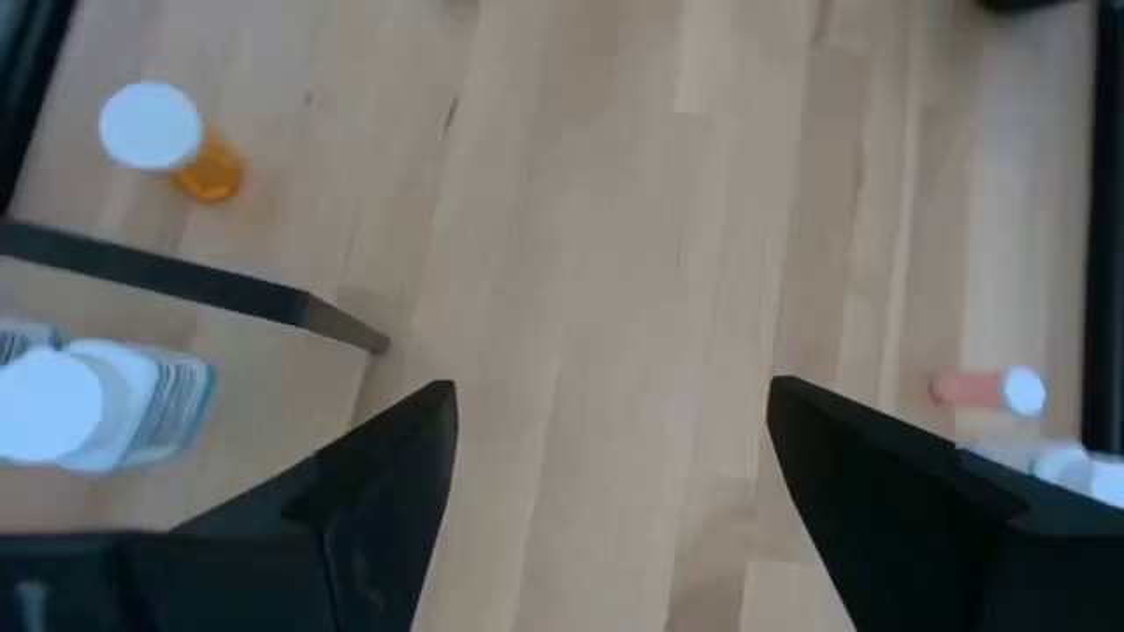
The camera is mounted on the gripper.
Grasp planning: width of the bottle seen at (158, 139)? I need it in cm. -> My estimate is 3.8 cm.
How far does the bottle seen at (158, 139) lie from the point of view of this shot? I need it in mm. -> About 278 mm from the camera.
